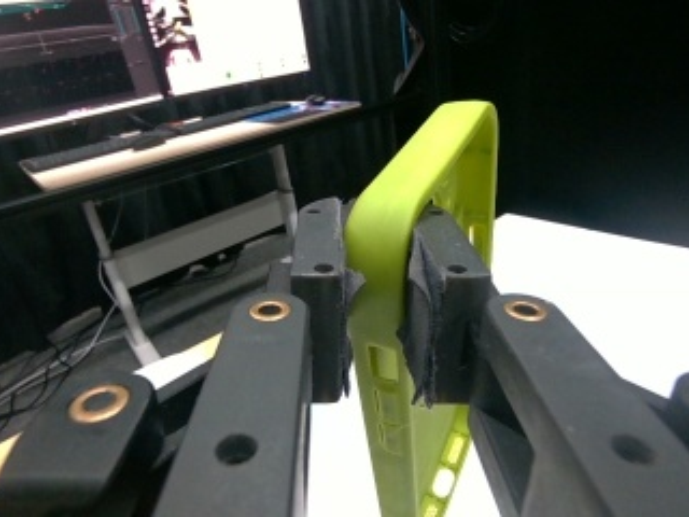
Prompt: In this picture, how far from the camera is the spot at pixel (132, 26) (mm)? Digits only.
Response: 1475

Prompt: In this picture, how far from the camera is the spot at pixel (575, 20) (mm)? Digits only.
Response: 1110

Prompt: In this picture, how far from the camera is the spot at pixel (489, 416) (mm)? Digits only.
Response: 81

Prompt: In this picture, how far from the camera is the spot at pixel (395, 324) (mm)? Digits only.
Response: 103

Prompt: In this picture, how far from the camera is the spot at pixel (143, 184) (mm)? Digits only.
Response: 1091

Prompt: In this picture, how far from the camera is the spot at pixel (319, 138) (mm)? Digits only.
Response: 2431

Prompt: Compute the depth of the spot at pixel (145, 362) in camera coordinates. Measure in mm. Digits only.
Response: 1633

